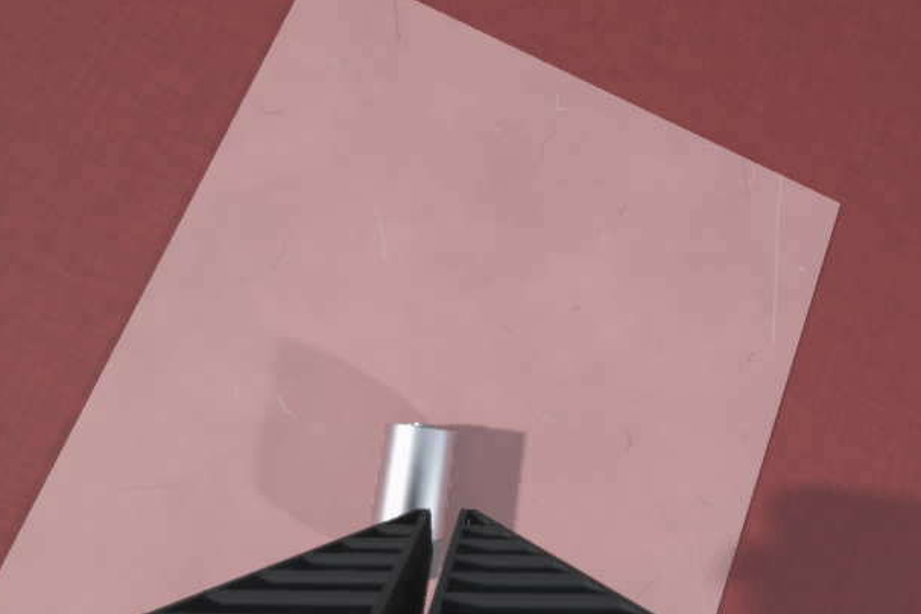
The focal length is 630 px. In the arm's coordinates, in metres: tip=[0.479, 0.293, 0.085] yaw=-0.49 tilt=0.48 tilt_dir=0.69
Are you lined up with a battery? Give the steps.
Battery: pixel (415, 477)
Going straight down, the gripper lands at: (429, 499)
Offset right in the picture: about -0.005 m
Offset up in the picture: about 0.007 m
Picture right, in the arm's axes = (cos(yaw), sin(yaw)) = (cos(-0.49), sin(-0.49)) = (0.882, -0.471)
Picture up, in the arm's axes = (-sin(yaw), cos(yaw)) = (0.471, 0.882)
Move = offset right * picture right + offset up * picture up = -0.005 * (0.882, -0.471) + 0.007 * (0.471, 0.882) = (-0.001, 0.009) m
New position = tip + move = (0.479, 0.293) + (-0.001, 0.009) = (0.478, 0.302) m
Distance to move = sqrt((-0.001)^2 + 0.009^2) = 0.009 m
Lined up (within 0.02 m)? 0.009 < 0.02, so yes
